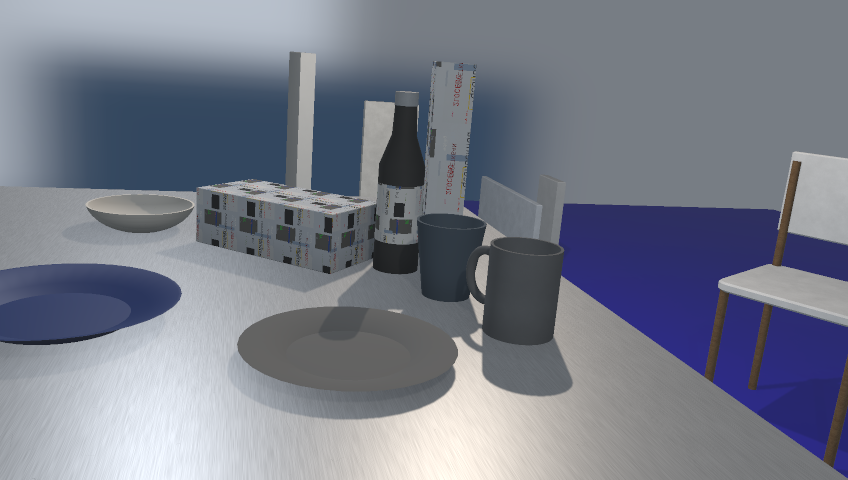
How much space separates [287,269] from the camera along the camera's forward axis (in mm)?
924

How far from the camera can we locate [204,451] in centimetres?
49.7

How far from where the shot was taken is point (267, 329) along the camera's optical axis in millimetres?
689

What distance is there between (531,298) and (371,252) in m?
0.332

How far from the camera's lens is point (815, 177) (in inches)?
93.28

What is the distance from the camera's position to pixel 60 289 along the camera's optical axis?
2.525 feet

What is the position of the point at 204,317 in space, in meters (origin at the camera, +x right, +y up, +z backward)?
(-0.224, -0.079, -0.740)

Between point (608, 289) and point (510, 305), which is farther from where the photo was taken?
point (608, 289)

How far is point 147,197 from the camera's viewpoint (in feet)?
3.708

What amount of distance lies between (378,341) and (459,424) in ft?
0.539

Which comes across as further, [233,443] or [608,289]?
[608,289]

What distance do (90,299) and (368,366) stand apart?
1.053ft

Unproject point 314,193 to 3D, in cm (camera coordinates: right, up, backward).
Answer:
(-15.5, 6.6, -102.5)

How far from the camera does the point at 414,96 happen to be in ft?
2.966

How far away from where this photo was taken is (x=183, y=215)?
1046mm

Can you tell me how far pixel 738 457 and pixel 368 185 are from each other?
3.600 metres

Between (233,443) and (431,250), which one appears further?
(431,250)
